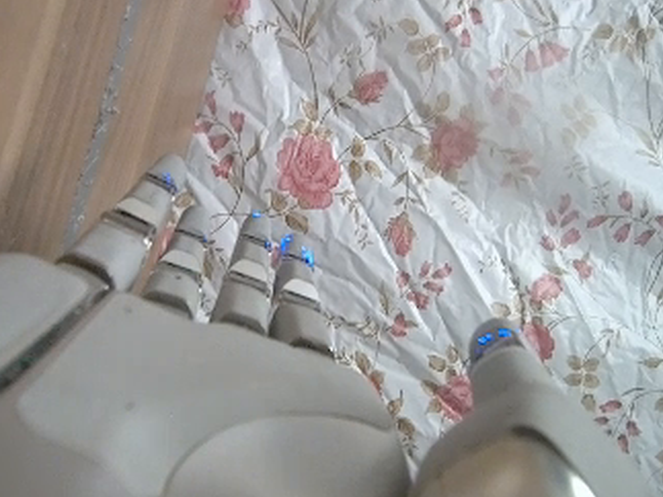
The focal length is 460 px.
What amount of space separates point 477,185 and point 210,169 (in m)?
0.318

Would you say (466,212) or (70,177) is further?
(466,212)

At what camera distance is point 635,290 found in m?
0.606

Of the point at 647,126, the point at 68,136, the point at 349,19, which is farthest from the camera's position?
the point at 647,126

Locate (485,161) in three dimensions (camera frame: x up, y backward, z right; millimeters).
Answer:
(97, -563, 179)

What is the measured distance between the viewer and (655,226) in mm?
593

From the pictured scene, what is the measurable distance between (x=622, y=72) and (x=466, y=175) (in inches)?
8.40

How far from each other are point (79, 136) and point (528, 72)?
1.669 feet

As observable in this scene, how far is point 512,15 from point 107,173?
0.490 metres

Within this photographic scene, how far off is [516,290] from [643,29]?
12.53 inches

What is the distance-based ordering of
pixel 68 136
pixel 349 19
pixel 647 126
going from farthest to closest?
pixel 647 126 → pixel 349 19 → pixel 68 136

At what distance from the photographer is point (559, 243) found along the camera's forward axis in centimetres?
58.8

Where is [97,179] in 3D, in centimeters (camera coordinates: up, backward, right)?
(4.0, -27.0, -14.6)

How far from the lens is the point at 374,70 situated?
0.537m

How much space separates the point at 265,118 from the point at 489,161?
0.881 feet

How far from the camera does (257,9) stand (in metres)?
0.519

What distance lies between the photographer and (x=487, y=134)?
556mm

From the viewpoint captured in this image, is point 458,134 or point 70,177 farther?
point 458,134

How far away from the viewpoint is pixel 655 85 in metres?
0.579

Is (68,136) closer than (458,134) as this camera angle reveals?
Yes

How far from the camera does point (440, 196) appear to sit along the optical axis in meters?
0.563

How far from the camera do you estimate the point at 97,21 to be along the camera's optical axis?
21.5 cm

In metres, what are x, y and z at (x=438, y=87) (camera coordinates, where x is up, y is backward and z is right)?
(0.175, -0.543, 0.122)
